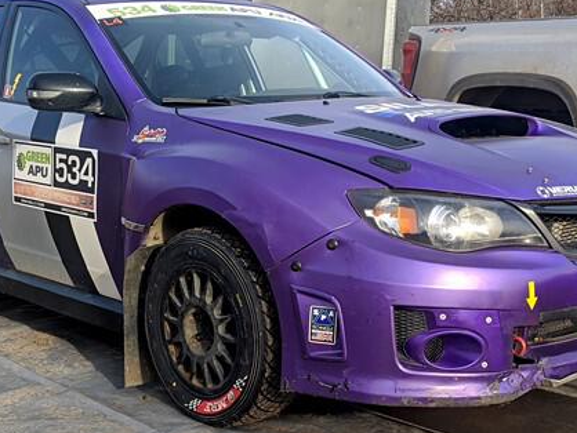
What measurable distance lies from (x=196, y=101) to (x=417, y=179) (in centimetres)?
120

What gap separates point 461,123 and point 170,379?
157cm

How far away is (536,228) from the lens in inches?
130

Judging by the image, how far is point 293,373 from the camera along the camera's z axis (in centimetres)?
338

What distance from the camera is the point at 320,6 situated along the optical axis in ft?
30.4

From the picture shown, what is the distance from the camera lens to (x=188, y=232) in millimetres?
3726

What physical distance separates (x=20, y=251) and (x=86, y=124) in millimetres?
902

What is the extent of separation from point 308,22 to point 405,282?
245 centimetres

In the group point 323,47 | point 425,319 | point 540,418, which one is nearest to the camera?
point 425,319

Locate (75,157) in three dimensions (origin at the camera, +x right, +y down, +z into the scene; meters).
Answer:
(-0.96, -0.26, 4.28)

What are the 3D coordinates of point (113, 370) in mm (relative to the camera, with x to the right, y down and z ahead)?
(-846, 744, 4540)

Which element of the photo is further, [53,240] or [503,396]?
[53,240]

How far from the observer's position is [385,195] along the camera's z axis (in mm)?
3246

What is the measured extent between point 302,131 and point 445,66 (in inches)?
158

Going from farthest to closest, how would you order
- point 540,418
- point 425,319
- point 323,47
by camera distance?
1. point 323,47
2. point 540,418
3. point 425,319

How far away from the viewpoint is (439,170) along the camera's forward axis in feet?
10.9

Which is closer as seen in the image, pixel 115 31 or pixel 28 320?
pixel 115 31

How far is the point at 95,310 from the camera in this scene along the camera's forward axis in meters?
4.31

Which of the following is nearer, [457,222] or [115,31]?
[457,222]

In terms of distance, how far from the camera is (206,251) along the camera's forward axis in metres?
3.61

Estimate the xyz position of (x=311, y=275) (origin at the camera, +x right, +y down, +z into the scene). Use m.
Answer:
(0.08, 0.20, 3.29)

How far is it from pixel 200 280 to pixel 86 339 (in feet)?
5.28

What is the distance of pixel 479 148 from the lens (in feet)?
11.7
